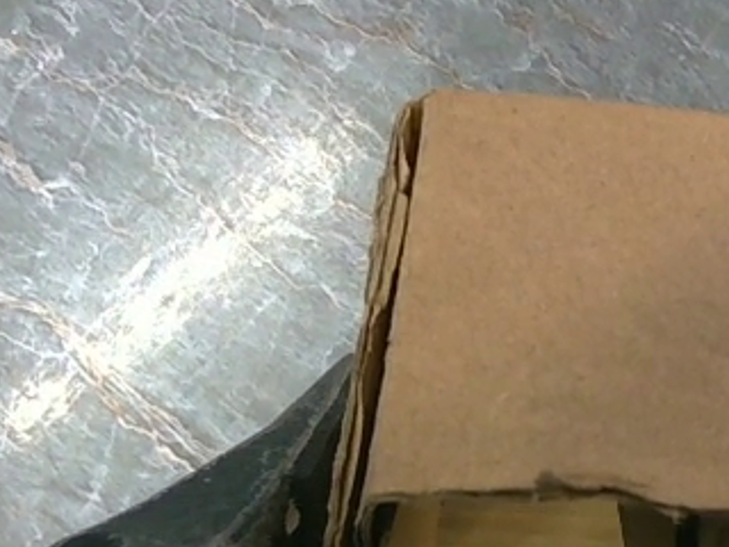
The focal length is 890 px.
Question: Camera-to-surface at (500, 418) range?
Answer: In this image, the depth of the surface at (500, 418) is roughly 9.7 cm.

Question: What's the camera depth reading for the surface at (404, 402)?
Answer: The surface at (404, 402) appears at a camera distance of 9.9 cm.

Question: The surface at (470, 35) and the surface at (611, 427): which one is nearer to the camera?
Answer: Looking at the surface at (470, 35) and the surface at (611, 427), the camera sits closer to the surface at (611, 427).

Question: Estimate, in the real 3D scene, the distance from the surface at (506, 288) to the surface at (470, 35).
Answer: As the crow flies, the surface at (506, 288) to the surface at (470, 35) is 9.4 cm.

Question: Along the viewing direction, how far away is the surface at (506, 288)?
Answer: In camera coordinates, the surface at (506, 288) has a depth of 10.7 cm.

Question: i need the depth for the surface at (110, 265)
Answer: The estimated depth of the surface at (110, 265) from the camera is 19.3 cm.

Question: Could you tell me how far apart the surface at (500, 418) and the surface at (110, 265) really are?
Answer: The segment joining the surface at (500, 418) and the surface at (110, 265) has a length of 11.7 cm.

